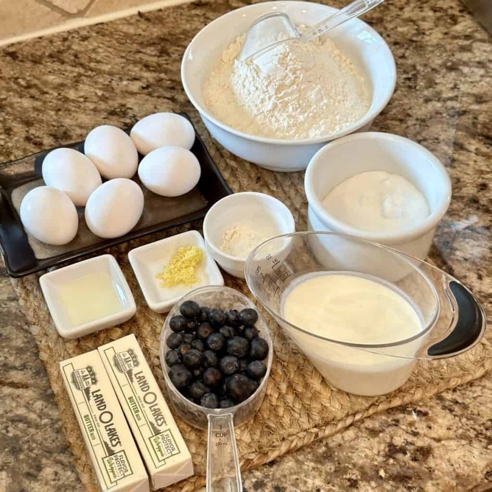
Depth of the white porcelain dish at column 387, row 161 from the viewer? Answer in centimetres. 78.1 centimetres or so.
Depth of the butter wrapper at column 146, row 412 from the viewer? Answer in centimetres. 67.0 centimetres or so.
Depth of the small white square dish at column 87, row 296 from the viewer? Answer in centimetres. 75.1 centimetres or so.
Depth of pixel column 317, row 324 from the viewer? Answer in centimetres. 67.9 centimetres or so.
Depth of the plastic measuring cup at column 385, row 268 from the viewer? Answer in centimetres. 70.5 centimetres or so.
Depth of the white egg at column 162, row 132 from the viewer? Answer in centimetres. 82.5 centimetres or so.
